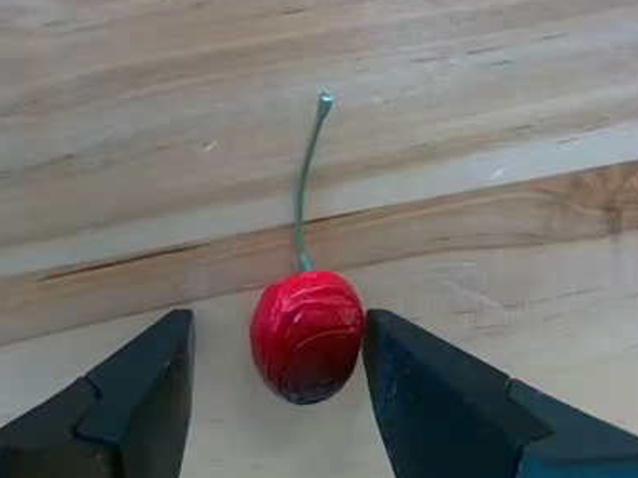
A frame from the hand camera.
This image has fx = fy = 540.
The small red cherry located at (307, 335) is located 1.0 centimeters from the end effector's fingertips.
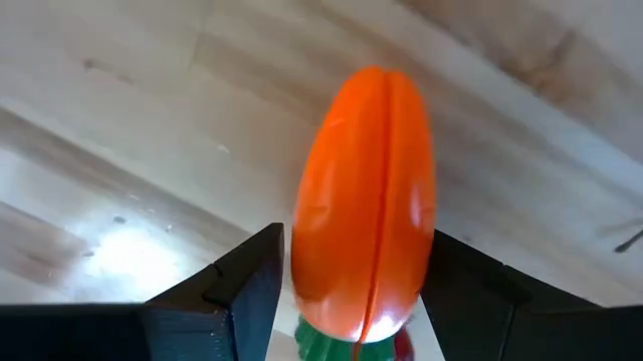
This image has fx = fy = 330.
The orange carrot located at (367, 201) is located 3.8 centimeters from the end effector's fingertips.
